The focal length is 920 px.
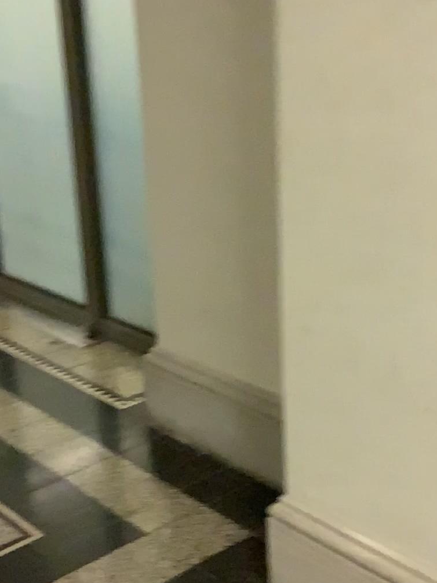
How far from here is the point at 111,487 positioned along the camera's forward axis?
2.75 metres

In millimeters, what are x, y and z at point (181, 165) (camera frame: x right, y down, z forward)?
(-110, -374, 2747)

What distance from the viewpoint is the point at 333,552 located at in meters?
2.00

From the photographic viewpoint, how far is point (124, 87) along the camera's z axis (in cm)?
357

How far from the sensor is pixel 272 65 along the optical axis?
188cm

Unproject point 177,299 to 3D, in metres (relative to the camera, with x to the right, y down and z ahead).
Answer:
(-0.13, 0.03, 2.91)

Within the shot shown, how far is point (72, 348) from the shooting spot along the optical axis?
150 inches

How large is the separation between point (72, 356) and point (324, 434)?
1.91 m

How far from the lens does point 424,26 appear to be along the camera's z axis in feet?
5.07

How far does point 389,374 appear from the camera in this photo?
1792 millimetres

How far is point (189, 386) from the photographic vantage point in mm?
2934

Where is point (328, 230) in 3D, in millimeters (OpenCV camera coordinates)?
(218, -120, 1818)

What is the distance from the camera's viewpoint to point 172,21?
8.57 feet
